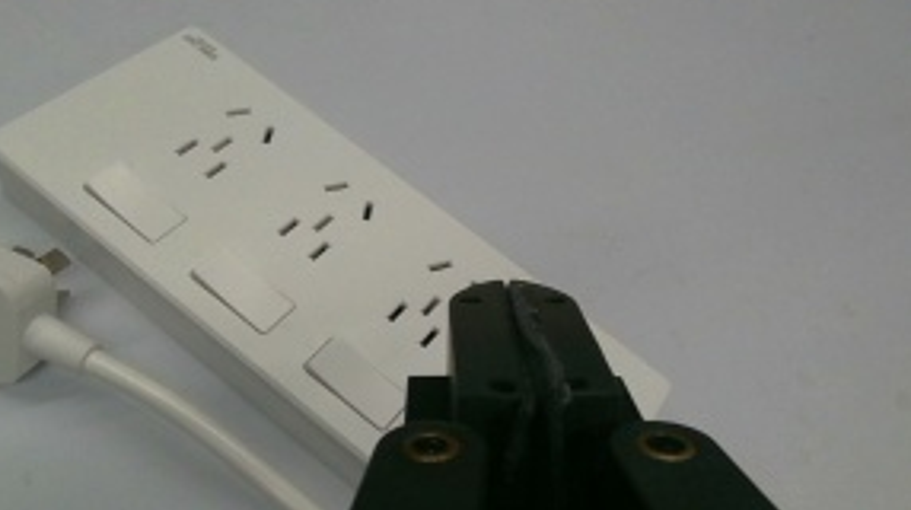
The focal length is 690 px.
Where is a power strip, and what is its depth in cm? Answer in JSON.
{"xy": [259, 234], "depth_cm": 21.3}
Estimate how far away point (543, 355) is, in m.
0.092
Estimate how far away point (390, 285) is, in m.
0.215
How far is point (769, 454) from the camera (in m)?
0.248
